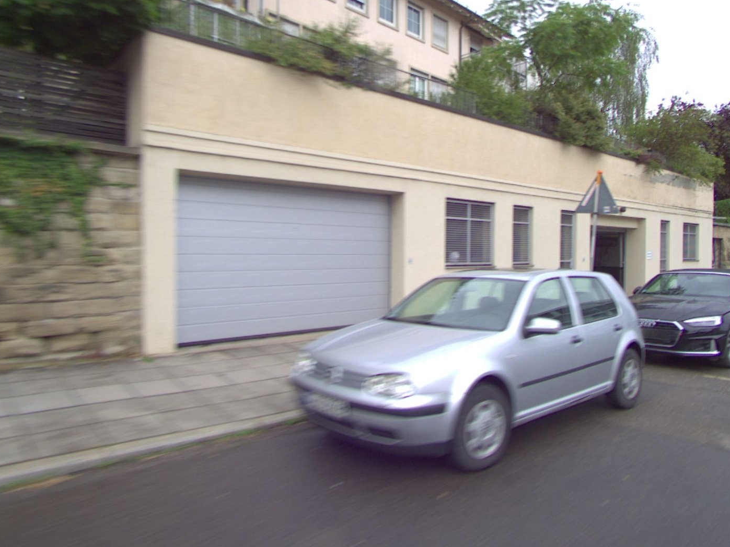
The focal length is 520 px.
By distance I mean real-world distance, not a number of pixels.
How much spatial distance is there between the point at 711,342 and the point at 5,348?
908 cm

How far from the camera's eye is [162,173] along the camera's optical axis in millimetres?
6852

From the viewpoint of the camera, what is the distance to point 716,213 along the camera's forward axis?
82.9ft

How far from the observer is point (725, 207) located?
25.0m

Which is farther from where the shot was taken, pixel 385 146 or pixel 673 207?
pixel 673 207

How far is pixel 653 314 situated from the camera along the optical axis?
7777 mm

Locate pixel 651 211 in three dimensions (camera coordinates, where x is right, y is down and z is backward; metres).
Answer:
(9.36, -1.95, -16.94)

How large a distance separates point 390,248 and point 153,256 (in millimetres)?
4647

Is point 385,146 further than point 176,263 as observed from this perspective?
Yes

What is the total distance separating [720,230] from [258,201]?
21.9 metres

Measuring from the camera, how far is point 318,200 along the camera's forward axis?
8.99 m

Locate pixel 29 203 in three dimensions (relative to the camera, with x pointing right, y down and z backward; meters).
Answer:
(-3.89, -0.78, -5.97)

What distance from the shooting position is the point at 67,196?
624 cm

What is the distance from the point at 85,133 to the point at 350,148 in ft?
13.2

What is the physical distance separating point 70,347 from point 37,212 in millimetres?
1600

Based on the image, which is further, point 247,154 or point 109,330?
point 247,154

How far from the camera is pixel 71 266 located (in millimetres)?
6237

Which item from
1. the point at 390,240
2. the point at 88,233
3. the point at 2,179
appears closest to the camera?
the point at 2,179

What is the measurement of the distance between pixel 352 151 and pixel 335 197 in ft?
2.76

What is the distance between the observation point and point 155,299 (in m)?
6.90

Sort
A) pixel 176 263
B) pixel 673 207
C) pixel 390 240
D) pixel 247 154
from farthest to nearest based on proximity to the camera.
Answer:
1. pixel 673 207
2. pixel 390 240
3. pixel 247 154
4. pixel 176 263

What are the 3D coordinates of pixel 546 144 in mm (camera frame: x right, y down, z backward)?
(4508, -3088, -12843)

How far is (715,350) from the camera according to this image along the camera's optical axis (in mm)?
7344
